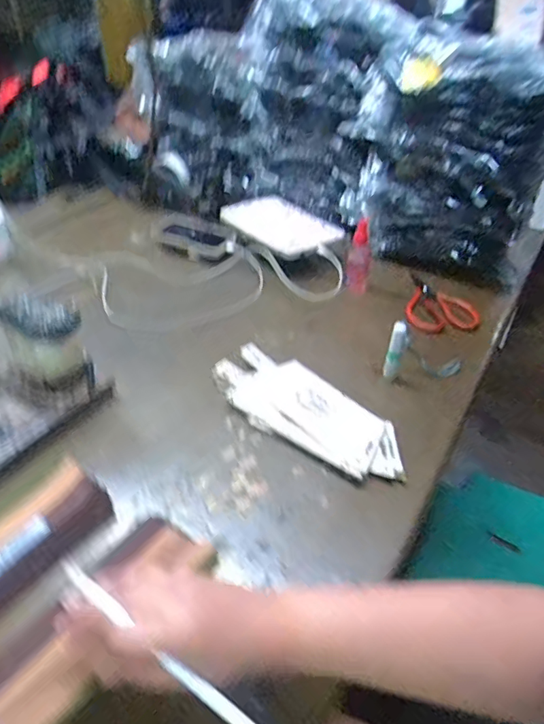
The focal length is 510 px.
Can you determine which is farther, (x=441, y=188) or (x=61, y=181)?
(x=61, y=181)

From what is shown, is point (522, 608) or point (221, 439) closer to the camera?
point (522, 608)

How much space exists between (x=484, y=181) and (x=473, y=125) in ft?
0.307

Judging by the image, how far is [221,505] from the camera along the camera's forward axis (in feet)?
1.737

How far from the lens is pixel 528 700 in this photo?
12.62 inches

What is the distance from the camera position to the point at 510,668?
1.067ft

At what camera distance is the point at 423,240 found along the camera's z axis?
35.25 inches

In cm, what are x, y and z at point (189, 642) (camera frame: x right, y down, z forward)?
(-5.2, 17.7, 32.2)

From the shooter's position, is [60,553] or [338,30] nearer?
[60,553]

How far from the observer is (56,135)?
118.9cm

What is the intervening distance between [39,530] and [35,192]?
0.984 m

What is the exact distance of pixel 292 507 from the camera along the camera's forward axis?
1.738ft

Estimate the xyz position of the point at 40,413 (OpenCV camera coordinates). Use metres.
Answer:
(-0.269, 0.060, 0.593)

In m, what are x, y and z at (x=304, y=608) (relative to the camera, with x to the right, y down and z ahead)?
(0.022, 0.172, 0.355)

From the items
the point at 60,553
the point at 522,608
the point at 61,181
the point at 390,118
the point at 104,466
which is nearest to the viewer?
the point at 522,608

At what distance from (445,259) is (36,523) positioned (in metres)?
0.755

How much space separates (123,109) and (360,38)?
619 mm

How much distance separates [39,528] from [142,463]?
13.1cm

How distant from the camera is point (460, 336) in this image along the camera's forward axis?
81.7 cm

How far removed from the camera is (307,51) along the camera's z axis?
2.833ft

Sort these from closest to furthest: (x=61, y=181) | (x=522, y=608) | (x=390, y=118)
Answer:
(x=522, y=608) → (x=390, y=118) → (x=61, y=181)

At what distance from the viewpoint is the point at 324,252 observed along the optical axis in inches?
34.88

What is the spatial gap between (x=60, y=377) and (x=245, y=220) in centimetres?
62.2
